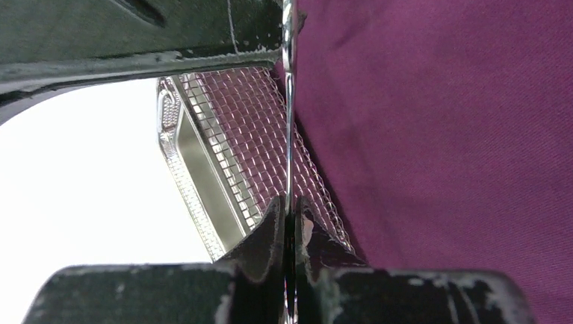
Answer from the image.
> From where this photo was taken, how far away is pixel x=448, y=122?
11.8 cm
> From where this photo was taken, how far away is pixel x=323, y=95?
18.0 cm
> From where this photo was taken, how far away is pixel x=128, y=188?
52.4 cm
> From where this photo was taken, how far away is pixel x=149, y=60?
8.0 cm
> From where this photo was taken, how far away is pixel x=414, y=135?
13.5 cm
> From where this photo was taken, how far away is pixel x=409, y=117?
13.3 cm
